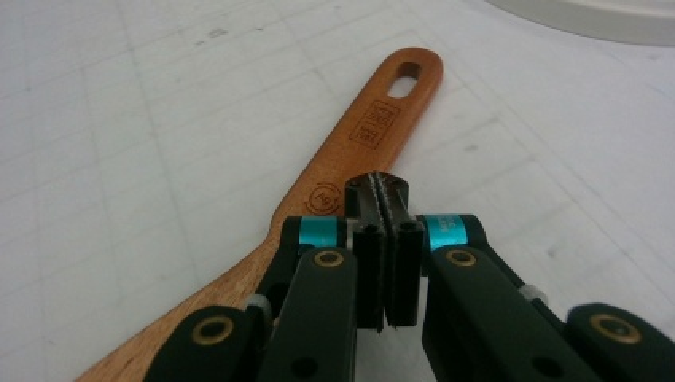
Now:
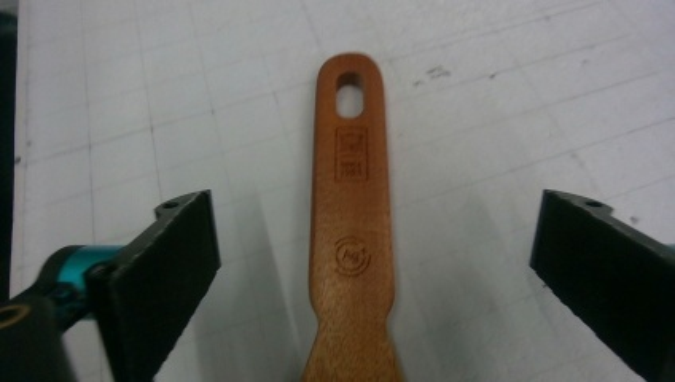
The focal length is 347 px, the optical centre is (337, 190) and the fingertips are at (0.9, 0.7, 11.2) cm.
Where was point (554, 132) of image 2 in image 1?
[303, 58]
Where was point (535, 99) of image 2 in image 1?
[292, 38]
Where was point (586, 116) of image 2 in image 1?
[331, 44]
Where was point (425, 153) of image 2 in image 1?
[197, 89]
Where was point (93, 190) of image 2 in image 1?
out of view
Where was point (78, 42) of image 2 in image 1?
out of view
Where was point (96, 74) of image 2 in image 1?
out of view
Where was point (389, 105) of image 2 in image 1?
[174, 61]
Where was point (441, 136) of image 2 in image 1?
[212, 75]
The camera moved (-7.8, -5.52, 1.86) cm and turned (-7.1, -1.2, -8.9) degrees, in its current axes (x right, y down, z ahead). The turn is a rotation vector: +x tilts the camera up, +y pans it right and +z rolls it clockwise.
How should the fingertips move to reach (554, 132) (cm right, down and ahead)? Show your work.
Same point in image 1: (303, 58)
Lens distortion: small
With the camera's turn undone = (303, 58) rotated by (7.1, 1.2, 8.9) degrees = (334, 3)
Disparity in x = 334 − 554 = -220 px
Pixels from centre = 334 − 337 = -3 px
Depth = (focal length × move right − pixels from centre × move ahead) / disparity = (347 × (-7.8) − (-3) × 1.86) / (-220) = (-2706.6 − (-5.58)) / (-220) = -2701.02 / (-220) = 12.3 cm
Right of the camera = (x − centre x) × depth / focal length = (554 − 337) × 12.3 / 347 = 7.7 cm
Down from the camera = (y − centre y) × depth / focal length = (132 − 190) × 12.3 / 347 = -2.1 cm
Offset = (right, down, depth) − fingertips = (7.7, -2.1, 12.3) − (0.9, 0.7, 11.2) = (6.8, -2.8, 1.1) cm
Would closing now pinch that exact spot? no
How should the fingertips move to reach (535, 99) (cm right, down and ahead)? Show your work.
Same point in image 1: (292, 38)
Lens distortion: small
With the camera's turn undone = (292, 38) rotated by (7.1, 1.2, 8.9) degrees = (326, -21)
Disparity in x = 326 − 535 = -209 px
Pixels from centre = 326 − 337 = -11 px
Depth = (focal length × move right − pixels from centre × move ahead) / disparity = (347 × (-7.8) − (-11) × 1.86) / (-209) = (-2706.6 − (-20.46)) / (-209) = -2686.14 / (-209) = 12.9 cm
Right of the camera = (x − centre x) × depth / focal length = (535 − 337) × 12.9 / 347 = 7.4 cm
Down from the camera = (y − centre y) × depth / focal length = (99 − 190) × 12.9 / 347 = -3.4 cm
Offset = (right, down, depth) − fingertips = (7.4, -3.4, 12.9) − (0.9, 0.7, 11.2) = (6.5, -4.1, 1.7) cm
Would closing now pinch that exact spot? no
